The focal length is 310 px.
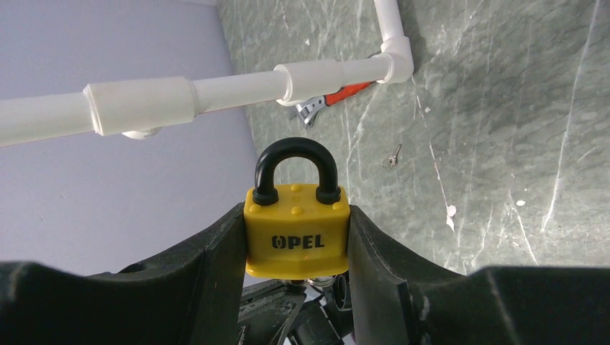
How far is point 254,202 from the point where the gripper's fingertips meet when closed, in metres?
0.026

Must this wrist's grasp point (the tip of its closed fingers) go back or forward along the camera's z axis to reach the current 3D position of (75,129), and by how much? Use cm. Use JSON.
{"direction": "forward", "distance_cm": 4.1}

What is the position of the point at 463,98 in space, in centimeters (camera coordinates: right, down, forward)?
(16.6, -7.9, 33.7)

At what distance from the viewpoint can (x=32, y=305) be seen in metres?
0.035

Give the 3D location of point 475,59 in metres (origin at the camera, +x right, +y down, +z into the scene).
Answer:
(0.169, -0.115, 0.318)

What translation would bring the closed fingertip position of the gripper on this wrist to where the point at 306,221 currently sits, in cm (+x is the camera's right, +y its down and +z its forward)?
(0.4, 0.1, -2.4)

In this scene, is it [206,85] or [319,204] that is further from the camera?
[206,85]

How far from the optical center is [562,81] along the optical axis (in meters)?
0.264

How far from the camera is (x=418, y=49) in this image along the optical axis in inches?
14.48

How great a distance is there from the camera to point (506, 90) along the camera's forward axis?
301 mm

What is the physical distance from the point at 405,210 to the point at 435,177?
0.074 meters

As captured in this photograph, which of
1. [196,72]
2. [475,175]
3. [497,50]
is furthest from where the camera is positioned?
[196,72]

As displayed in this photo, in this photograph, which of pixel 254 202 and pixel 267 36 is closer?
pixel 254 202

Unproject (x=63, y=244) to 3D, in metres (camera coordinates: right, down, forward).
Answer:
(-0.484, 0.143, 0.604)

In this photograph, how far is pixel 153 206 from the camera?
0.692m

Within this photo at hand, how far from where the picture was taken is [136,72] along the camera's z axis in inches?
27.78

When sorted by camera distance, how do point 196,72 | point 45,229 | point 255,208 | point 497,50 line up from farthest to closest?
point 196,72, point 45,229, point 497,50, point 255,208

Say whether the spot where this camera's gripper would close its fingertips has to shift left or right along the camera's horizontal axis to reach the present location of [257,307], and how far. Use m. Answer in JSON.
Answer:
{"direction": "left", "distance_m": 0.023}

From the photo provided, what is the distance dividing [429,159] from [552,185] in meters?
0.131

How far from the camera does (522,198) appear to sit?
311 millimetres

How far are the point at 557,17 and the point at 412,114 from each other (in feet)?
0.549

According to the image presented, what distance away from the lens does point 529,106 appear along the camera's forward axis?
0.288m

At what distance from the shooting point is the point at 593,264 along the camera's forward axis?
27.6 centimetres

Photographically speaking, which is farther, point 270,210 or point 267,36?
point 267,36

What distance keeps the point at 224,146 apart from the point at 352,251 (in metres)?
0.720

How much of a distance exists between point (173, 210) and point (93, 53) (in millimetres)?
379

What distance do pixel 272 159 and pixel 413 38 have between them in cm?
32.2
